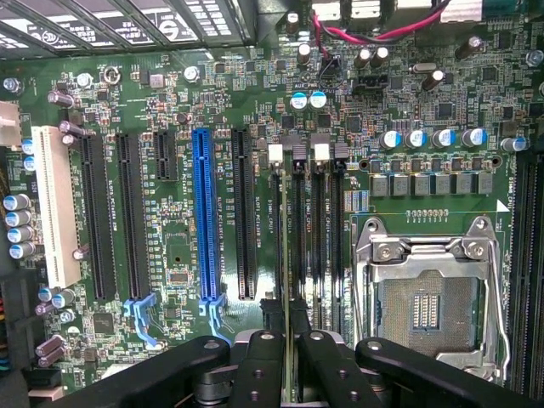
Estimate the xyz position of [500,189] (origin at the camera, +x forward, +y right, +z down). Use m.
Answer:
(0.172, 0.119, -0.010)

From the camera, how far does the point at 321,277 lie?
0.596ft

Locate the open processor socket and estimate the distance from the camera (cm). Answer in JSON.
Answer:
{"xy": [429, 297], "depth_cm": 17.8}

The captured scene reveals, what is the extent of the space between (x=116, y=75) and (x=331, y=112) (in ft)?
0.381

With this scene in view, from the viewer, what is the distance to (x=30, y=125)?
18.4 centimetres

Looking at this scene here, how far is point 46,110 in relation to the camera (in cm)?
18.2

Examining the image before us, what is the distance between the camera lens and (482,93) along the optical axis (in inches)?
6.58

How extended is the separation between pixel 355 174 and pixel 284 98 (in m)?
0.055

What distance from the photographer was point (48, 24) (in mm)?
144

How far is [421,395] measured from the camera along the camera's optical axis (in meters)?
0.082

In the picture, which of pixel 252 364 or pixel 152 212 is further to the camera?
pixel 152 212

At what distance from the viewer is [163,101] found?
17.8cm

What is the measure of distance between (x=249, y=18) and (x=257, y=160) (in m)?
0.067

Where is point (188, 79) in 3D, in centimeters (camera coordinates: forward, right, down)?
(17.5, -4.4, -6.8)

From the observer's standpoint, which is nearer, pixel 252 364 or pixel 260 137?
pixel 252 364

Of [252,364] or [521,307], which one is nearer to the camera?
[252,364]

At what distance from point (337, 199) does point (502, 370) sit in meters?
0.128

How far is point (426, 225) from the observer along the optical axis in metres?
0.176

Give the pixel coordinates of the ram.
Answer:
[286, 316]
